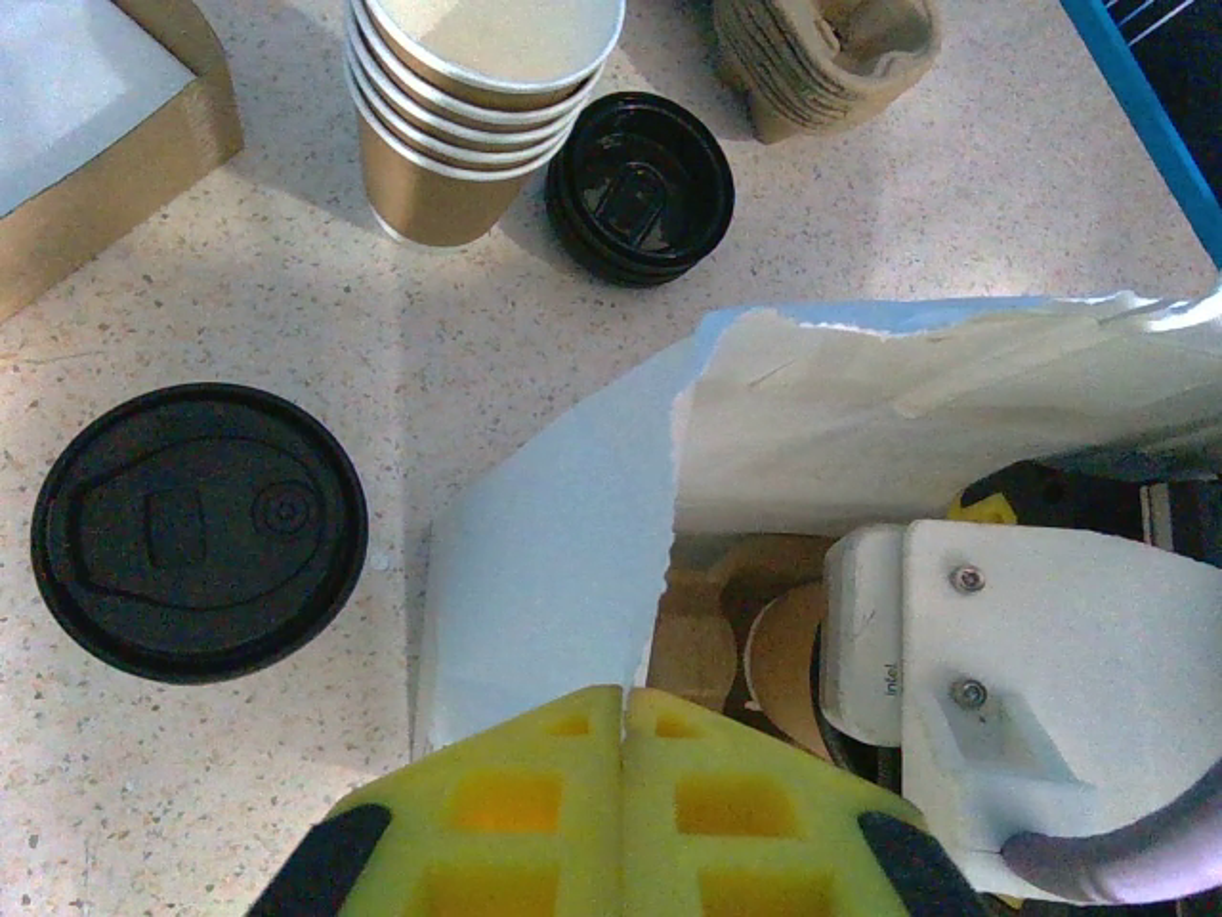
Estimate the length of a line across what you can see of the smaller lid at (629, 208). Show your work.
True size ~ 9.5 cm
Opposite edges: (589, 270), (692, 114)
Size in pixels = sqrt((692 - 589)**2 + (270 - 114)**2) = 187 px
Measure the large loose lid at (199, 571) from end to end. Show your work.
True size ~ 8.5 cm
Opposite edges: (199, 384), (199, 682)
Size in pixels = 682 - 384 = 298 px
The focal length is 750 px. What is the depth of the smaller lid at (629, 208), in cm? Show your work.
Distance = focal length * true size / size in pixels = 750 * 9.5 / 187 = 38.1 cm
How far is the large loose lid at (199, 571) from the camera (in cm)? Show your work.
Distance = focal length * true size / size in pixels = 750 * 8.5 / 298 = 21.4 cm
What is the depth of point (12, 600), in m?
0.27
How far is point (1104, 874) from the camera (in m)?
0.09
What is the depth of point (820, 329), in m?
0.11
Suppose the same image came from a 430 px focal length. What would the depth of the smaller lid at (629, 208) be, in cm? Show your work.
Distance = focal length * true size / size in pixels = 430 * 9.5 / 187 = 21.8 cm
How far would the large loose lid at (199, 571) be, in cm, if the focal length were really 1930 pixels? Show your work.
Distance = focal length * true size / size in pixels = 1930 * 8.5 / 298 = 55.1 cm
